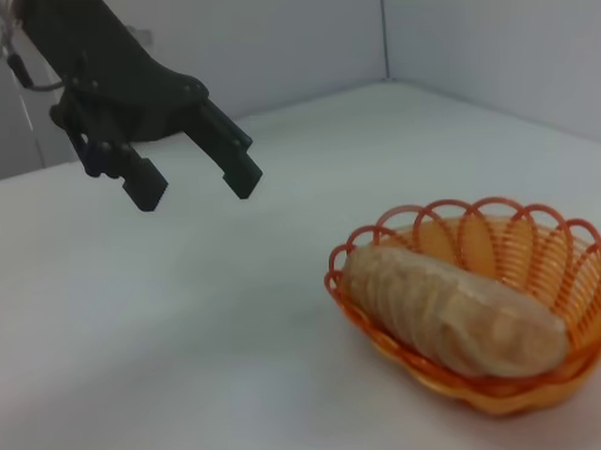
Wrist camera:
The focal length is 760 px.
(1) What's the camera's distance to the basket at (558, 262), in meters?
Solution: 0.430 meters.
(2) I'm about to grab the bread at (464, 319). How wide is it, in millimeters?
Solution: 44 millimeters.
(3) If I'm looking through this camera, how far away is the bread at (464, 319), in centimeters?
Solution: 33.3 centimeters.
